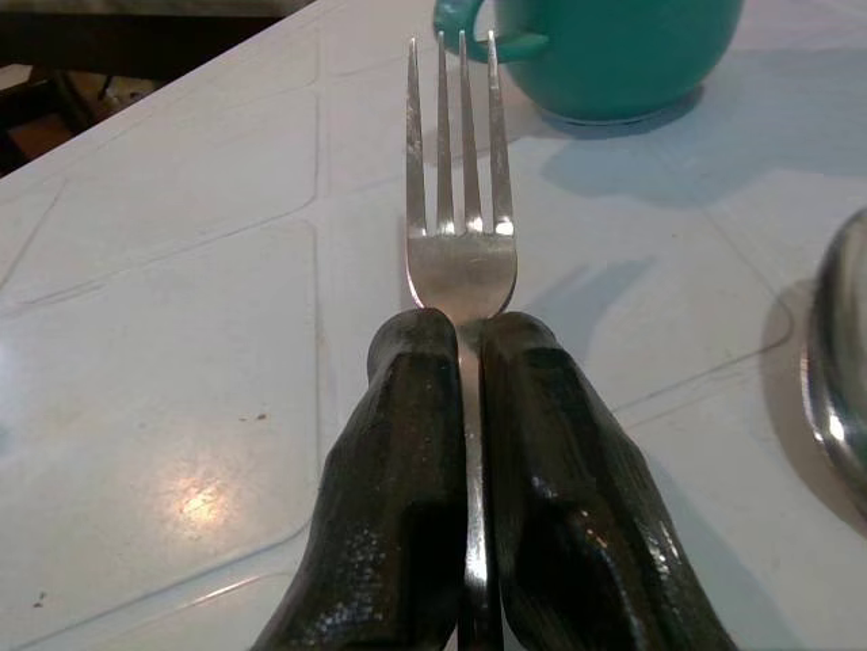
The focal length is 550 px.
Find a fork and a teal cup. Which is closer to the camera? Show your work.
Fork: pixel (462, 261), depth: about 13.0 cm
Teal cup: pixel (591, 60), depth: about 15.5 cm
Comparison: 13.0 < 15.5
Closer: fork
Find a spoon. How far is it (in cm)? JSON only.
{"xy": [835, 351], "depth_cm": 9.9}
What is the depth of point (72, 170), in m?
0.231
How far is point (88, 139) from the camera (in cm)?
25.1
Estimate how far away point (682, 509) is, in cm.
8.9
